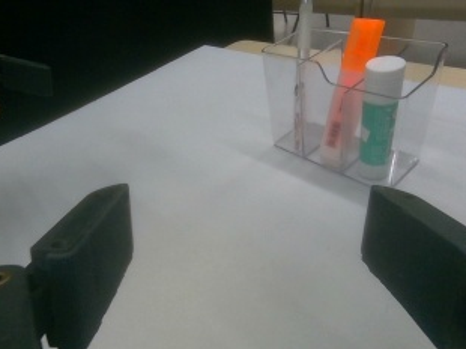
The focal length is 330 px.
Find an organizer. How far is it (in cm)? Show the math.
Position in the image: (307, 88)
Edge pixels: (270, 98), (428, 116)
Size in pixels = √((428 - 270)² + (116 - 98)²) = 159 px
Actual size ≈ 12.9 cm
Depth = focal length · actual size / size in pixels = 330 · 12.9 / 159 = 26.8 cm
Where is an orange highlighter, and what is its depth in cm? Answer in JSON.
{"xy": [367, 27], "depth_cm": 25.4}
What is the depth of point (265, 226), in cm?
26.7
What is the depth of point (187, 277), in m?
0.244
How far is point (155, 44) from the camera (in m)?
0.950
